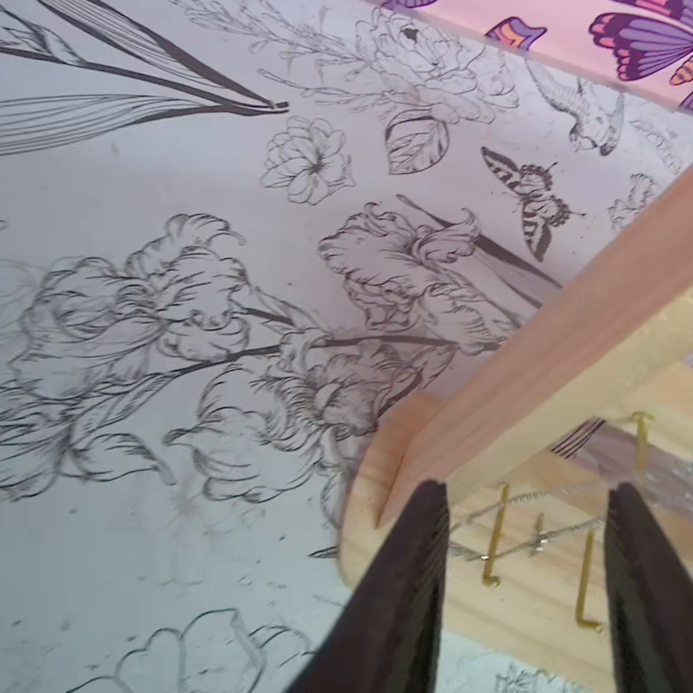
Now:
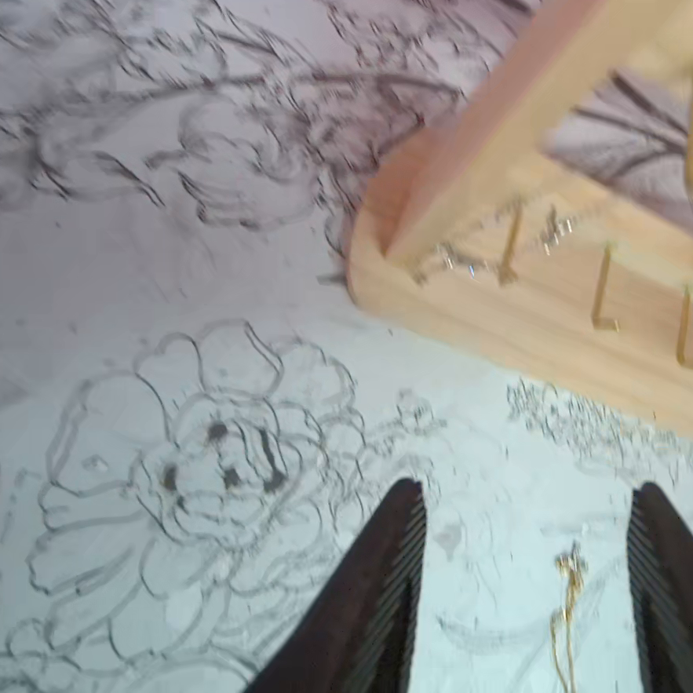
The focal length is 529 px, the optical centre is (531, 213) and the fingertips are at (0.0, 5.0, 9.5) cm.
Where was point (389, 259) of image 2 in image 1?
[381, 530]
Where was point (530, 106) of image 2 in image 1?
[513, 438]
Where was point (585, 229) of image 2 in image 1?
[569, 520]
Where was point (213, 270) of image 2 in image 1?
[209, 551]
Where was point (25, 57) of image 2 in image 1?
[77, 346]
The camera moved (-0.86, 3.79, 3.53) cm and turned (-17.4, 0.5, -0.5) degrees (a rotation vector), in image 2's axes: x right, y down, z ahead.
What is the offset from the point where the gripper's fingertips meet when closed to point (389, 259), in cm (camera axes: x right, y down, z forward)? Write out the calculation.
Same point in image 1: (381, 530)
Lens distortion: small, but non-square pixels can throw off triangulation
Depth: about 23.5 cm
Right of the camera = (x - centre x) * depth / focal length = (389 - 531) * 23.5 / 529 = -6.3 cm
Down from the camera = (y - centre y) * depth / focal length = (259 - 213) * 23.5 / 529 = 2.0 cm
From the fingertips = (right, down, depth) - fingertips = (-6.3, 2.0, 23.5) - (0.0, 5.0, 9.5) = (-6.3, -3.0, 14.0) cm
If I closed now, would that point be between the fingertips? no
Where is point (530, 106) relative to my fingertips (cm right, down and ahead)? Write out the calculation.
Same point in image 1: (513, 438)
Lens distortion: small, but non-square pixels can throw off triangulation
Depth: about 12.7 cm
Right of the camera: about 0.0 cm
Down from the camera: about -2.4 cm
From the fingertips = (right, down, depth) - fingertips = (0.0, -2.4, 12.7) - (0.0, 5.0, 9.5) = (0.0, -7.4, 3.2) cm
If I closed now, would that point be between the fingertips? no
